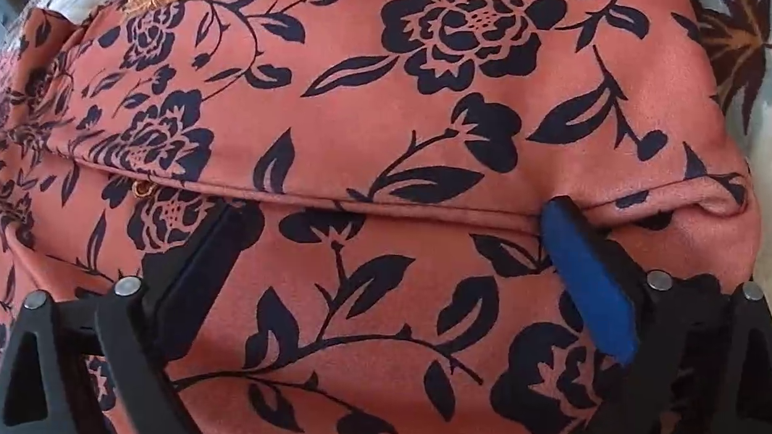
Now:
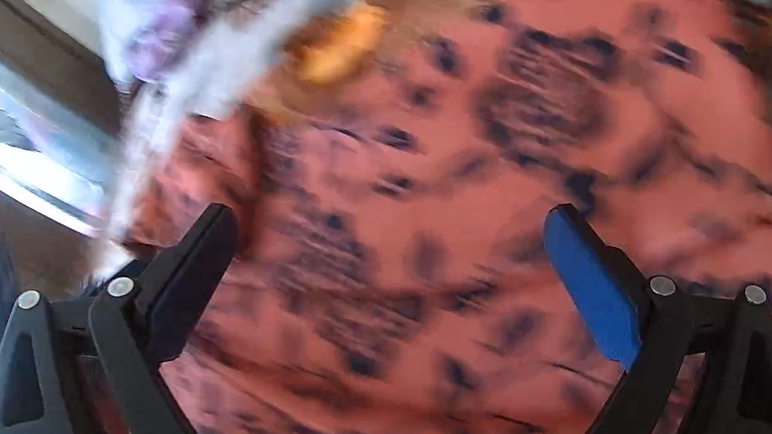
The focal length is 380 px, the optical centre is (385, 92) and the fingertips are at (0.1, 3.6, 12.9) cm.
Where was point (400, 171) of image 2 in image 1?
[279, 61]
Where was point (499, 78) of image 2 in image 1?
out of view
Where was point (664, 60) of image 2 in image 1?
[617, 24]
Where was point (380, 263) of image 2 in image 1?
[220, 157]
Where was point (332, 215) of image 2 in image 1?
[184, 94]
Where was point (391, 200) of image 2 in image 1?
[257, 89]
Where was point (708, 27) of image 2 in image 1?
[670, 10]
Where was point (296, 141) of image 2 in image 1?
[177, 15]
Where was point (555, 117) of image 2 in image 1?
[479, 46]
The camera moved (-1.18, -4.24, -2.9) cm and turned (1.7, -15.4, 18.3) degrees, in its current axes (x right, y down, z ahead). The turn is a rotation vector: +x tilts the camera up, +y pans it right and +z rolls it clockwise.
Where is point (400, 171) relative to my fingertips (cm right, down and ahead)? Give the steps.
Same point in image 1: (279, 61)
Lens distortion: small
Corrected for the turn = (279, 61) rotated by (-1.7, 15.4, -18.3) degrees = (380, 91)
Disparity in y = 91 − 171 = -80 px
Pixels from centre = 91 − 92 = -1 px
Depth = (focal length × move down − pixels from centre × move ahead) ÷ disparity = (380 × (-4.24) − (-1) × (-2.9)) ÷ (-80) = (-1611.2 − 2.9) ÷ (-80) = -1614.1 ÷ (-80) = 20.2 cm
Right of the camera = (x − centre x) × depth ÷ focal length = (400 − 385) × 20.2 ÷ 380 = 0.8 cm
Down from the camera = (y − centre y) × depth ÷ focal length = (171 − 92) × 20.2 ÷ 380 = 4.2 cm
Offset = (right, down, depth) − fingertips = (0.8, 4.2, 20.2) − (0.1, 3.6, 12.9) = (0.7, 0.6, 7.3) cm
If I closed now, would that point be between the fingertips? no
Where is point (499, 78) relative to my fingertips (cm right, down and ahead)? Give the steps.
Same point in image 1: out of view, so can't triangulate
Depth by eye ≈ 18.8 cm
Right of the camera ≈ 5.8 cm
Down from the camera ≈ -0.7 cm
Offset = (right, down, depth) − fingertips = (5.8, -0.7, 18.8) − (0.1, 3.6, 12.9) = (5.7, -4.3, 5.9) cm
If I closed now, would that point be between the fingertips? no
